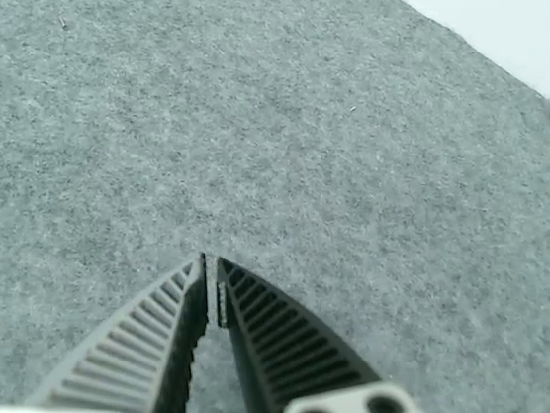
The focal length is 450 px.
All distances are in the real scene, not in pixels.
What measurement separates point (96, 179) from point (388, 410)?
14.8cm

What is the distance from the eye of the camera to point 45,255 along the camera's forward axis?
0.549 ft

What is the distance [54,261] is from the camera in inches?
6.61

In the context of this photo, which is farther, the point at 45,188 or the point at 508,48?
the point at 508,48

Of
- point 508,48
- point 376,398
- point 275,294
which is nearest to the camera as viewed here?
point 376,398

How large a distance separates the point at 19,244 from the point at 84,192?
3.1 centimetres

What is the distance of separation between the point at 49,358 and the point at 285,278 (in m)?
0.095

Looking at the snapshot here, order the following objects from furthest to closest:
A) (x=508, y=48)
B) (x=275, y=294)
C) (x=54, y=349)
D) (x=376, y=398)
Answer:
1. (x=508, y=48)
2. (x=54, y=349)
3. (x=275, y=294)
4. (x=376, y=398)

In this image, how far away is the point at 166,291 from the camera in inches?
4.37

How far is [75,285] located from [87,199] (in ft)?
0.115

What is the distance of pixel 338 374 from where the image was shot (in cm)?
8.5

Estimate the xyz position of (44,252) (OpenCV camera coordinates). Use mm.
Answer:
(-88, 17, 168)

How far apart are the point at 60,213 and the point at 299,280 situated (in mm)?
102

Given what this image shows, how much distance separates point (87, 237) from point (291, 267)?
86 millimetres

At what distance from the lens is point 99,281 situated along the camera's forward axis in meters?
0.170

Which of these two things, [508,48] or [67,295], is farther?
[508,48]

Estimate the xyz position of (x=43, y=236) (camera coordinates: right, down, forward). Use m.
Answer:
(-0.089, 0.011, 0.170)

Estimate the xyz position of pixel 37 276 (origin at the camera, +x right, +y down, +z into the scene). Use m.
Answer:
(-0.088, 0.026, 0.164)

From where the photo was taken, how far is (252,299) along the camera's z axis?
11.4 cm

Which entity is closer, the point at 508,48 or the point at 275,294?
the point at 275,294

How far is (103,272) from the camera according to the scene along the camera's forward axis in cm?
17.2

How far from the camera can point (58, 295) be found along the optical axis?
0.539ft

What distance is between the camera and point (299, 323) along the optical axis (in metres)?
0.101
